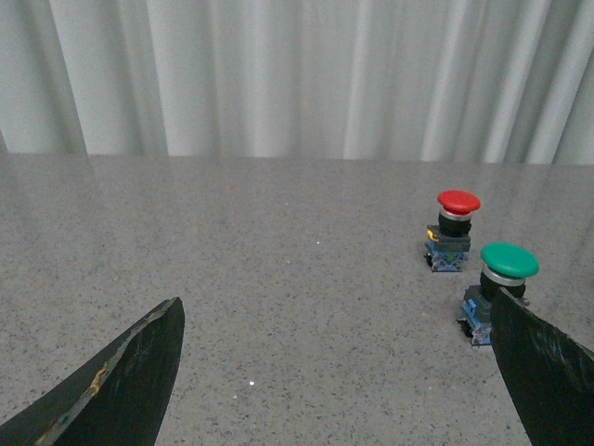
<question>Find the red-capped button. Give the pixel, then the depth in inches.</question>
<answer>column 454, row 229, 13.7 in</answer>
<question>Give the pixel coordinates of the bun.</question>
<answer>This image doesn't seem to have a bun in it.</answer>
